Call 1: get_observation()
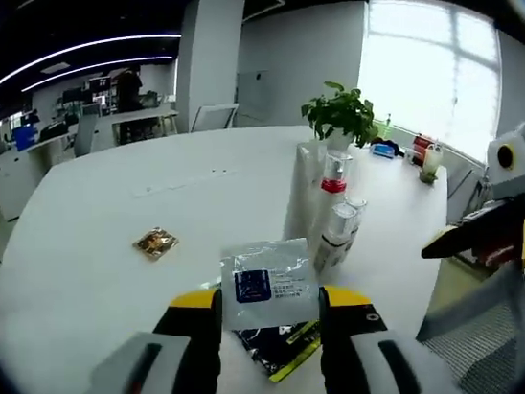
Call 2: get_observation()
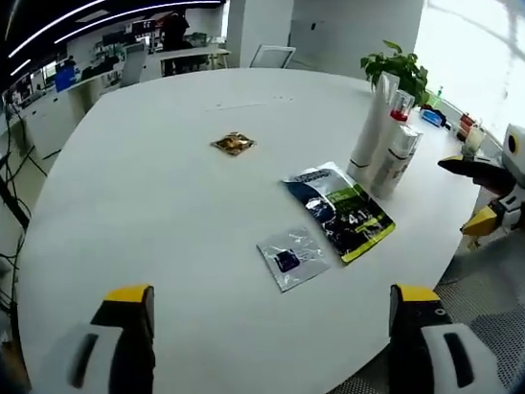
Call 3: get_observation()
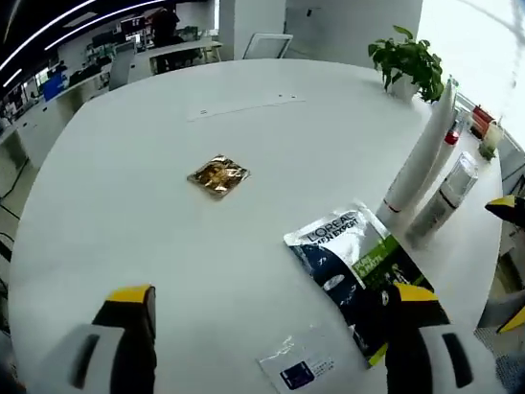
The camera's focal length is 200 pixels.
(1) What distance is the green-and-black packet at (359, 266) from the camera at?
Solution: 17.9 cm.
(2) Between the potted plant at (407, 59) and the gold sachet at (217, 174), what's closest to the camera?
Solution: The gold sachet.
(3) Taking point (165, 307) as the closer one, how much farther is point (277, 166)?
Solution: 13.4 cm.
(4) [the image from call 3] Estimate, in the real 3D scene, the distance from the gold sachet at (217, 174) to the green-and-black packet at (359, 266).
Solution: 20.6 cm.
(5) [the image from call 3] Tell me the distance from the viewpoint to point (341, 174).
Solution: 28.0 cm.
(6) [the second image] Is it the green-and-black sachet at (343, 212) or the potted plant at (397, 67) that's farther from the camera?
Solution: The potted plant.
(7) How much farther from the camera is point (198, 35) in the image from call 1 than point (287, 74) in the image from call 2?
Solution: 104.1 cm.
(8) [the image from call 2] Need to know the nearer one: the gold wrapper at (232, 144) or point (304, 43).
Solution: The gold wrapper at (232, 144).
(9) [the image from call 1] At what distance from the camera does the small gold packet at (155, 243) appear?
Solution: 30.6 cm.
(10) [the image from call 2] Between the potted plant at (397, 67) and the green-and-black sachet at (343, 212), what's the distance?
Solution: 86.5 cm.
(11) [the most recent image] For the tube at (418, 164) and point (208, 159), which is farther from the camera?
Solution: Point (208, 159).
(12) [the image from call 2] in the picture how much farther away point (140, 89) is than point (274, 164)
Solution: 33.8 cm.
